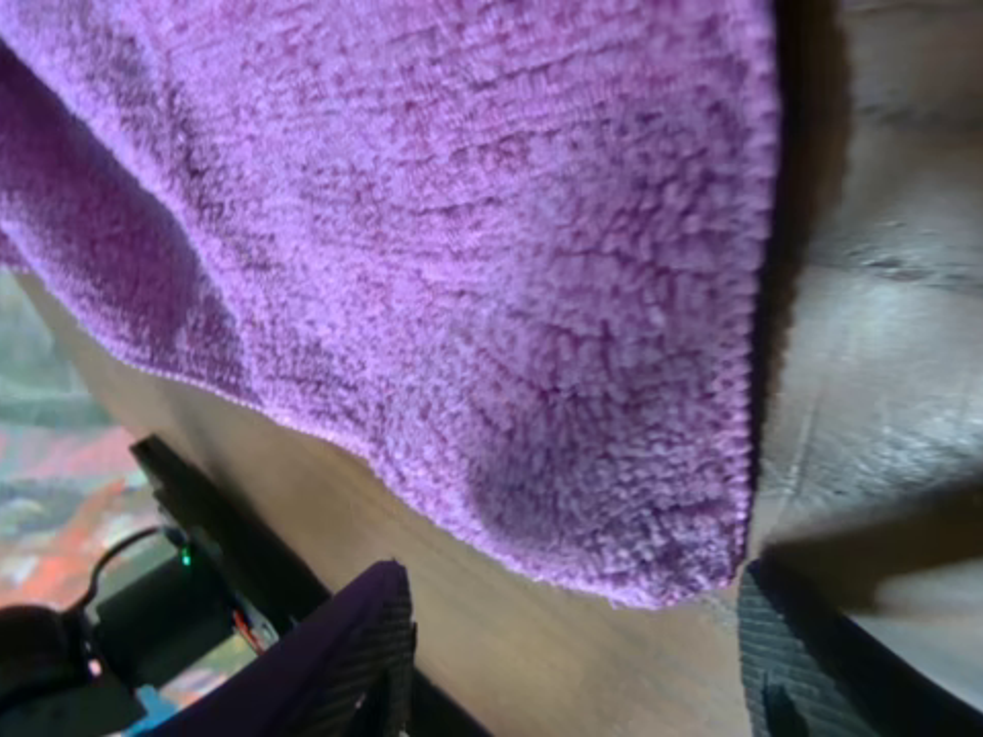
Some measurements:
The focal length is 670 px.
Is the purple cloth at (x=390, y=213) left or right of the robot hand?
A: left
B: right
A
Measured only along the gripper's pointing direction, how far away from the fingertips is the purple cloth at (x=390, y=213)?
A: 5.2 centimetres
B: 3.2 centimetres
B
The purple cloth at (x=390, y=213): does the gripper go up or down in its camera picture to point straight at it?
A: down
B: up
B
